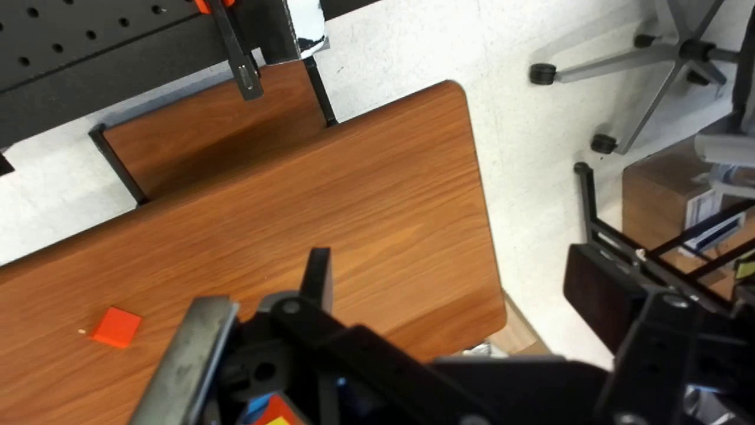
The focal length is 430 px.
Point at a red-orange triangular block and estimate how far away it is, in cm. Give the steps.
Location: (117, 326)
Edges: (108, 344), (124, 311)
Apparent size = √((124 - 108)² + (344 - 311)²) = 37 px
Physical size ≈ 3.0 cm
Depth = focal length · physical size / apparent size = 430 · 3.0 / 37 = 34.9 cm
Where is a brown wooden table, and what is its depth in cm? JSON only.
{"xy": [384, 195], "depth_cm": 41.2}
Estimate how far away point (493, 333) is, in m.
0.574
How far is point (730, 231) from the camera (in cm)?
134.3
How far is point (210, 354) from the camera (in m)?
0.093
